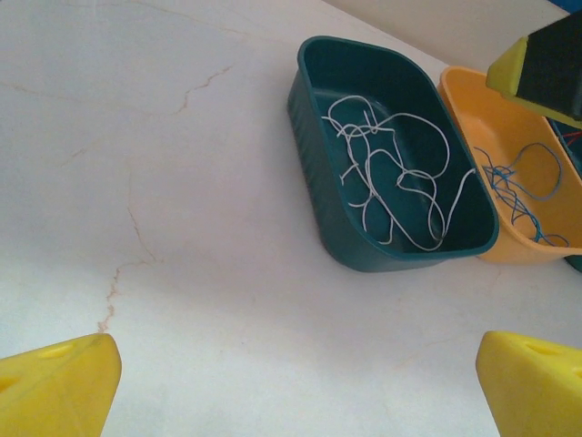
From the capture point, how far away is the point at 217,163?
32.0 centimetres

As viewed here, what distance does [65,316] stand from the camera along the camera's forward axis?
0.23 metres

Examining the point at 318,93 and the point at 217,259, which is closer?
the point at 217,259

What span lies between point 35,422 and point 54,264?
0.668 feet

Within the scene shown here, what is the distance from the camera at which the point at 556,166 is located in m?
0.43

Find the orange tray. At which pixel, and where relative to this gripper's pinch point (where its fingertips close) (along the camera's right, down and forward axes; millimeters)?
[473,109], offset (249, -184, 395)

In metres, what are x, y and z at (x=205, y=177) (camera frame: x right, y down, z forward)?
(-0.075, -0.035, 0.309)

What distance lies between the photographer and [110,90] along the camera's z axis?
1.039 ft

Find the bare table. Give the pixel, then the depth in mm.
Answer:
(136, 182), 285 mm

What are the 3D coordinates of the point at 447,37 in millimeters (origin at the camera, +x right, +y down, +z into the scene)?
(240, -277, 544)

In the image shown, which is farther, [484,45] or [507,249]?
[484,45]

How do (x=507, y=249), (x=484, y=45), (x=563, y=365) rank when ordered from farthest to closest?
(x=484, y=45) > (x=507, y=249) > (x=563, y=365)

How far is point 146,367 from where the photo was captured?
22.9 centimetres

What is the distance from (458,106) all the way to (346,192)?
24.6cm

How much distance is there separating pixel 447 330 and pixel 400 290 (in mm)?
56

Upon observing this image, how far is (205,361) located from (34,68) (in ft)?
0.92

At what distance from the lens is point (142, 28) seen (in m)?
0.36

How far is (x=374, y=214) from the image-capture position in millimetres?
354

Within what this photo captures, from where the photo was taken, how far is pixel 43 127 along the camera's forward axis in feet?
0.91
